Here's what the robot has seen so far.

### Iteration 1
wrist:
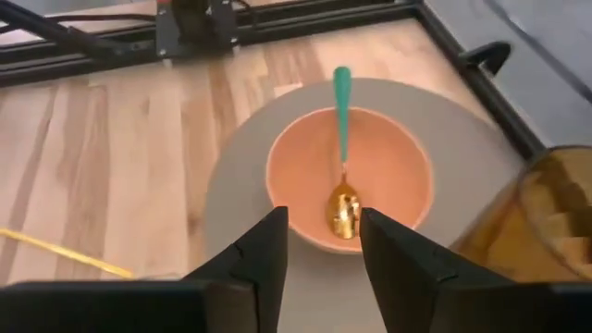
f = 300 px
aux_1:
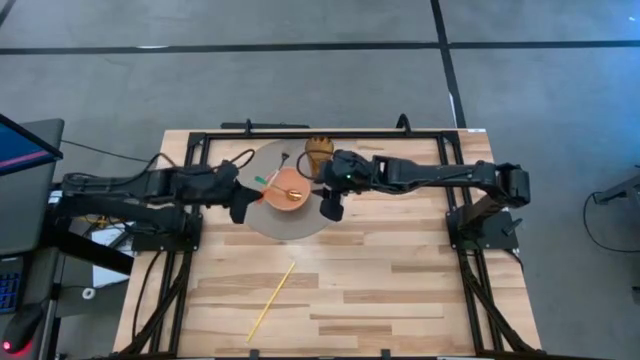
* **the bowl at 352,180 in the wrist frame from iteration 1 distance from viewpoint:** 33.9cm.

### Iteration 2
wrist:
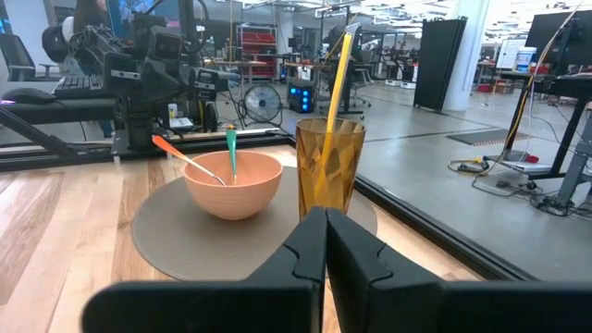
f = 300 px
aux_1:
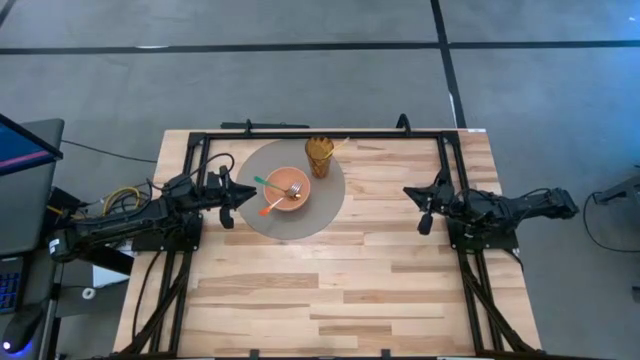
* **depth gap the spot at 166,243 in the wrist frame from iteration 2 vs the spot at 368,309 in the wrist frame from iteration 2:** 32.5cm.
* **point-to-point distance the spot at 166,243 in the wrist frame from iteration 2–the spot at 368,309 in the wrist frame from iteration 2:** 37.9cm.
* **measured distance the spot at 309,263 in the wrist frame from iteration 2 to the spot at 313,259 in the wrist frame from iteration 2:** 0.2cm.
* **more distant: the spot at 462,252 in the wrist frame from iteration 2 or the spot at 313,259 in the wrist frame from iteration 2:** The spot at 462,252 in the wrist frame from iteration 2.
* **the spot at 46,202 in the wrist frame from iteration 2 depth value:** 46.7cm.
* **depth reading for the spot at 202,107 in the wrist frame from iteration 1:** 41.3cm.
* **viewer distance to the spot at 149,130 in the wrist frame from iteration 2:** 67.5cm.
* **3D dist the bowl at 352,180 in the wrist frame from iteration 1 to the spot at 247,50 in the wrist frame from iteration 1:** 28.6cm.
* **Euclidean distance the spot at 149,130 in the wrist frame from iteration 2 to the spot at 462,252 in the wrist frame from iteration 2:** 65.0cm.
